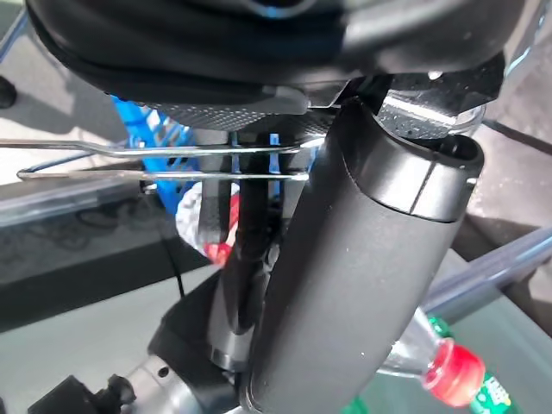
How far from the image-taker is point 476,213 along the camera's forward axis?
869 mm

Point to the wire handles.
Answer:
[190,152]

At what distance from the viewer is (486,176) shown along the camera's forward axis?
84.1cm
